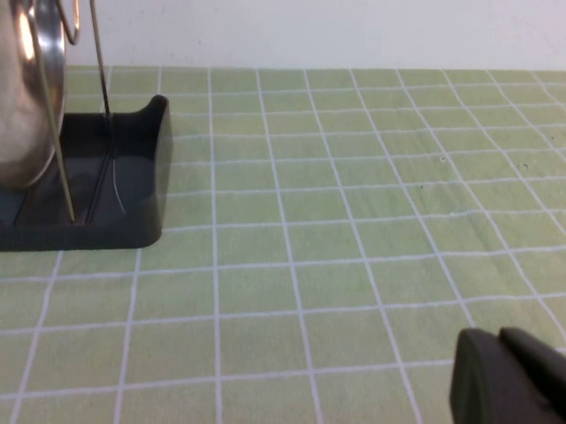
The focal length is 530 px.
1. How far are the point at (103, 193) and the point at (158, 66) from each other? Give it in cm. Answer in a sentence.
The direct distance between the point at (103, 193) and the point at (158, 66) works out to 20.6 centimeters.
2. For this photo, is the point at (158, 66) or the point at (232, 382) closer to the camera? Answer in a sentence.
In the depth comparison of the point at (158, 66) and the point at (232, 382), the closer one is the point at (232, 382).
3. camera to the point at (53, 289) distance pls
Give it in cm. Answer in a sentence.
The camera sees the point at (53, 289) at a depth of 32.8 centimeters.
